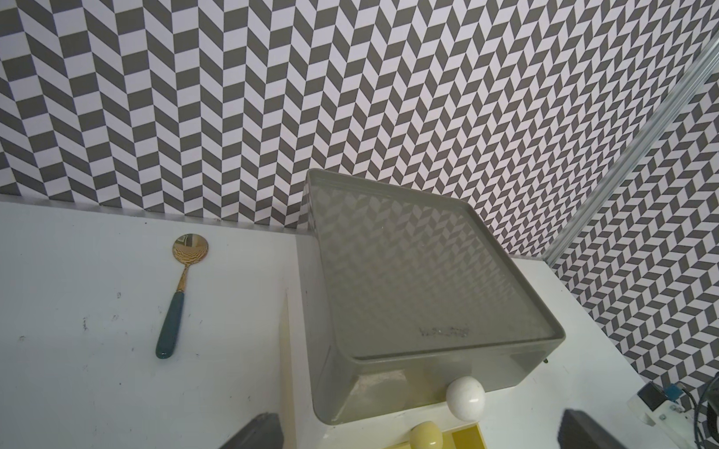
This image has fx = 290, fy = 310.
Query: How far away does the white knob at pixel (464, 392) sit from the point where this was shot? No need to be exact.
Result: roughly 19cm
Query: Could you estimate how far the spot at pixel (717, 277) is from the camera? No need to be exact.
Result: roughly 50cm
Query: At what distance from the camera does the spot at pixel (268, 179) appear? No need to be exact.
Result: roughly 54cm
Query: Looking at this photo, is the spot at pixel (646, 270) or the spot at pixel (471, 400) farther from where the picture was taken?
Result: the spot at pixel (646, 270)
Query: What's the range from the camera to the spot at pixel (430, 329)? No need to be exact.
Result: roughly 20cm
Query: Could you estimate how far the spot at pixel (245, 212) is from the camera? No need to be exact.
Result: roughly 56cm
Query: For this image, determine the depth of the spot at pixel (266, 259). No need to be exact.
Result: roughly 51cm
